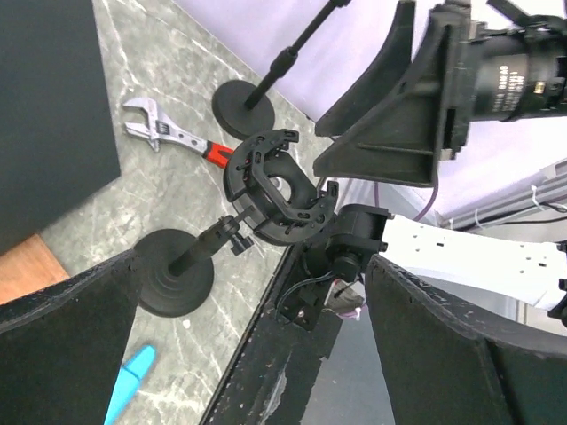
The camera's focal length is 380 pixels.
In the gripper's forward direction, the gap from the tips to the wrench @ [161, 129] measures 0.342m.
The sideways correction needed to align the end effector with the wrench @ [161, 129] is 0.146m left.
